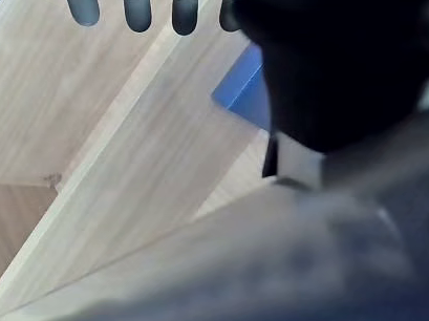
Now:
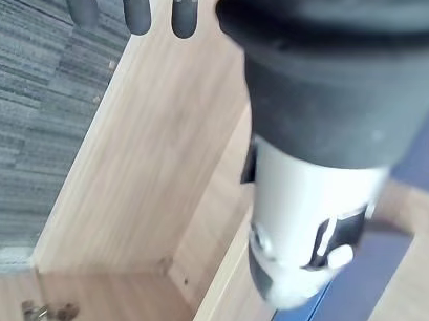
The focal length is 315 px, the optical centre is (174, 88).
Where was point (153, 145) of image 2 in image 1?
[50, 66]
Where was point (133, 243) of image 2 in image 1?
[21, 158]
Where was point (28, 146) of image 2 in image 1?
out of view
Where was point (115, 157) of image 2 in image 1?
[6, 72]
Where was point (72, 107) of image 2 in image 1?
out of view
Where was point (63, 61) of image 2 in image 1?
out of view
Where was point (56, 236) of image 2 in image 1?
out of view
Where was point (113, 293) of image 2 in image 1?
out of view
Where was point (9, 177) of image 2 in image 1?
out of view
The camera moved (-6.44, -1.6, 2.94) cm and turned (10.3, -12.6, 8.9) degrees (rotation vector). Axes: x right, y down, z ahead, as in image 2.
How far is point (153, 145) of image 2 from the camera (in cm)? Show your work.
Same point in image 1: (50, 66)
Lens distortion: small
Without the rotation = (50, 66) rotated by (-10.3, 12.6, -8.9) degrees = (126, 136)
Shift in x = 126 − 153 = -27 px
Pixels from centre = 126 − 174 = -48 px
Depth = (focal length × move right − pixels from centre × move ahead) / shift = (315 × (-6.44) − (-48) × 2.94) / (-27) = (-2028.6 − (-141.12)) / (-27) = -1887.48 / (-27) = 69.9 cm
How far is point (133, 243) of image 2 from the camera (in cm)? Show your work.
Same point in image 1: (21, 158)
Lens distortion: small
Without the rotation = (21, 158) rotated by (-10.3, 12.6, -8.9) degrees = (109, 231)
Shift in x = 109 − 133 = -24 px
Pixels from centre = 109 − 174 = -65 px
Depth = (focal length × move right − pixels from centre × move ahead) / shift = (315 × (-6.44) − (-65) × 2.94) / (-24) = (-2028.6 − (-191.1)) / (-24) = -1837.5 / (-24) = 76.6 cm
